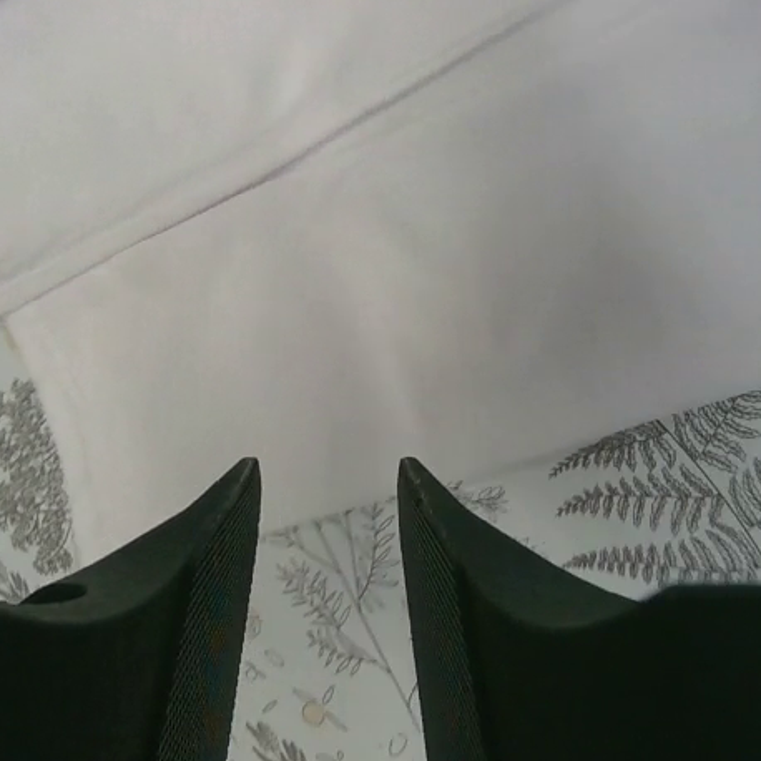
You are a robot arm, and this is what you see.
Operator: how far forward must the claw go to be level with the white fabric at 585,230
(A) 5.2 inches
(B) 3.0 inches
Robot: B
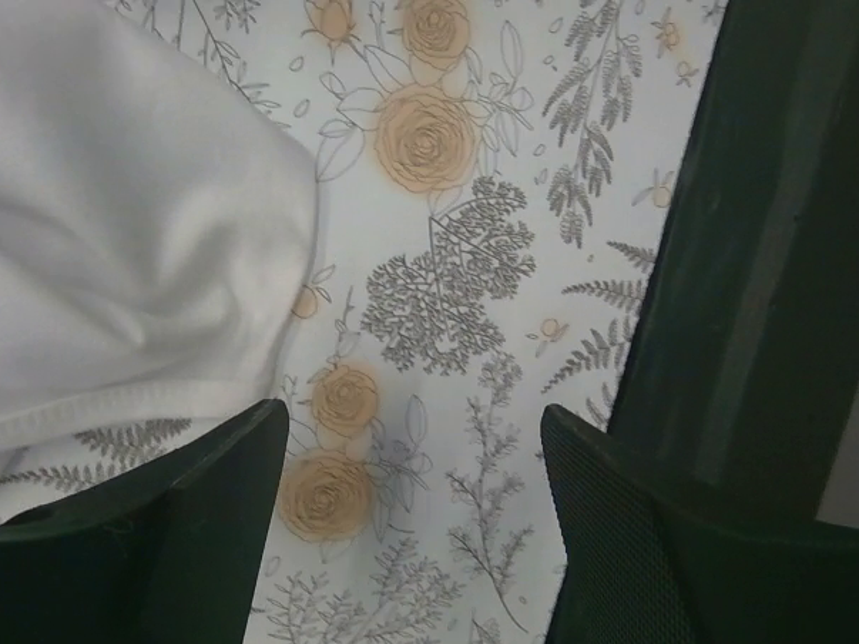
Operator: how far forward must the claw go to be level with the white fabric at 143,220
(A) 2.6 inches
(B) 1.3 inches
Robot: A
